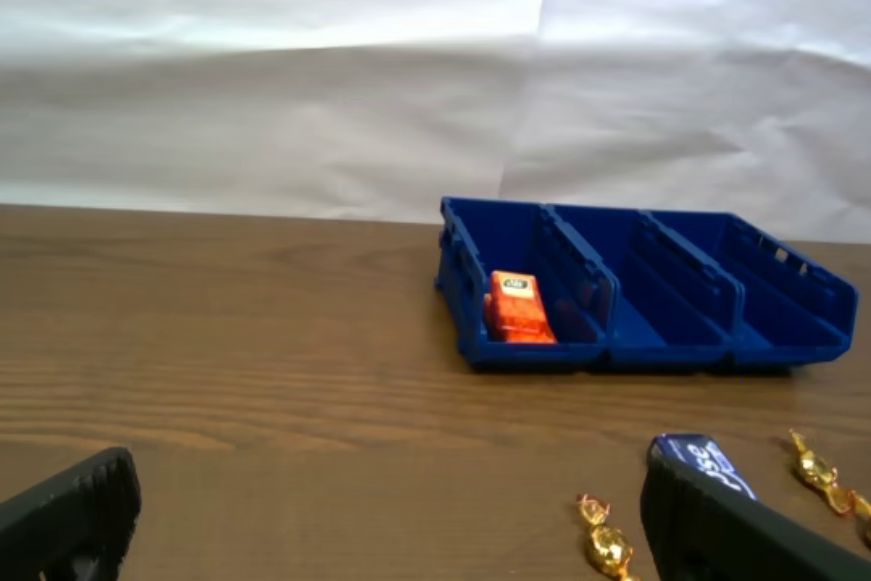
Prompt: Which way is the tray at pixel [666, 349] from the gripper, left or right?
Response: right

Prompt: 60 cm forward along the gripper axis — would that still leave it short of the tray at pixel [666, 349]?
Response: no

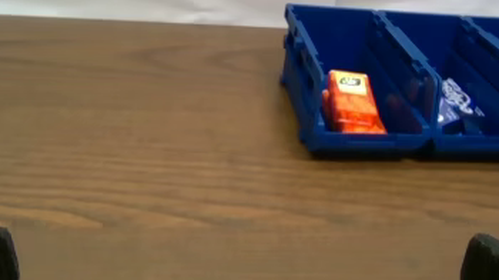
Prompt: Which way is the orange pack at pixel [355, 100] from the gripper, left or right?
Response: right

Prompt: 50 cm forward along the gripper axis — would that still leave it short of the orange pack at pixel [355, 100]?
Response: no

